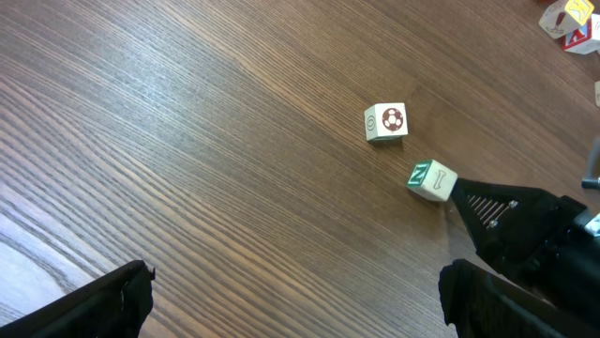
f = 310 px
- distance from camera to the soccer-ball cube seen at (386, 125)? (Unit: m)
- Estimated at 0.277 metres.
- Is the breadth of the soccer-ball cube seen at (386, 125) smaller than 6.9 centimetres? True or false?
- True.
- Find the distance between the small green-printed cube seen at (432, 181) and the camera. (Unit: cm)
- Approximately 28.0 centimetres.
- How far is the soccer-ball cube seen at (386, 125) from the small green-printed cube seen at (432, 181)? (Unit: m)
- The distance is about 0.067 metres.
